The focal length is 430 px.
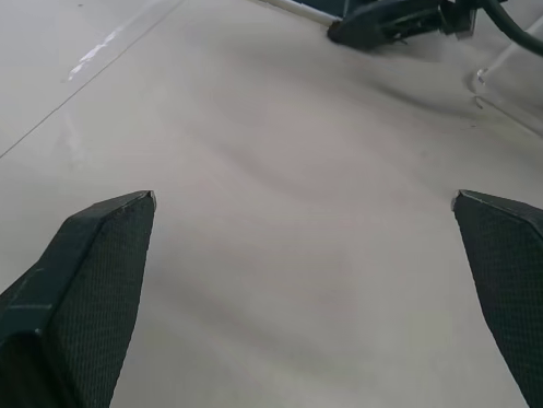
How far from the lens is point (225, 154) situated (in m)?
0.233

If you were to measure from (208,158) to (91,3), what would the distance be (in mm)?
164

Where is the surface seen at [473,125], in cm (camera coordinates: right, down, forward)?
(11.5, -4.5, 24.5)

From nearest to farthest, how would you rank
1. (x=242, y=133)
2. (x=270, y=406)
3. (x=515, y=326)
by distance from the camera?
(x=515, y=326) < (x=270, y=406) < (x=242, y=133)

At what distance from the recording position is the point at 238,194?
22.0 cm

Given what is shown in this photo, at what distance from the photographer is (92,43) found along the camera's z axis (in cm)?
27.9

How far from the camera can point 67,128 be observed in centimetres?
24.2

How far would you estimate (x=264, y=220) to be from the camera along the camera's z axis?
0.696 feet

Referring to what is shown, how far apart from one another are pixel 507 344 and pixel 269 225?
140mm

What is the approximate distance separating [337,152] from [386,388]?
0.390 feet

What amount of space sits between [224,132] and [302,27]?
0.102 meters

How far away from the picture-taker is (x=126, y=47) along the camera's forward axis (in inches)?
10.86

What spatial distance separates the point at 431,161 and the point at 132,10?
0.223 metres

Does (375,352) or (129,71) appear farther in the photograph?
(129,71)

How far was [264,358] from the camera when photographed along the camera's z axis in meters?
0.174

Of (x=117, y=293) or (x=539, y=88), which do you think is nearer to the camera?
(x=117, y=293)

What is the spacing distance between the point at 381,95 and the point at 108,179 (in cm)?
16.2

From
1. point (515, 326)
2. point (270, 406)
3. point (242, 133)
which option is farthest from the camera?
point (242, 133)

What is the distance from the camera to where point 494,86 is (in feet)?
0.850

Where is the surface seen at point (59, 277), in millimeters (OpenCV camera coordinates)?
(-31, 11, 63)

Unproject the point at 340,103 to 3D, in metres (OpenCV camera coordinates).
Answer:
(0.040, -0.059, 0.251)

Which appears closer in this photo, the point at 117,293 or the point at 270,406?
the point at 117,293

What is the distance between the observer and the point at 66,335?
6.1 cm
